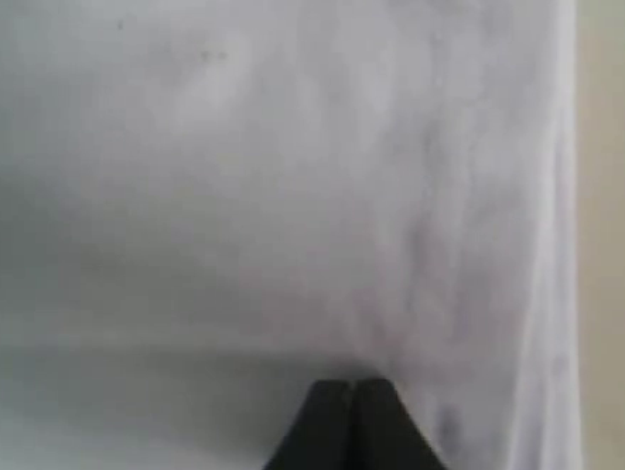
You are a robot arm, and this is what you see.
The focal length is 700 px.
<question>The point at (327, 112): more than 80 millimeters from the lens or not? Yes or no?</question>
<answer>Yes</answer>
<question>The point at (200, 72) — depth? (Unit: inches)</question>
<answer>The point at (200, 72) sits about 4.6 inches away.</answer>
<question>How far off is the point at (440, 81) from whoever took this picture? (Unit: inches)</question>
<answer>Roughly 4.5 inches from the viewpoint.</answer>
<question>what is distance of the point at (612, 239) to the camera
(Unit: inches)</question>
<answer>It's roughly 4.6 inches from the lens.</answer>
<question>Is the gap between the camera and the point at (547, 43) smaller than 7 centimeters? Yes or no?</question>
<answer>No</answer>
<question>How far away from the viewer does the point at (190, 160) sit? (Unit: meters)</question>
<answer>The camera is 0.118 meters from the point at (190, 160).</answer>
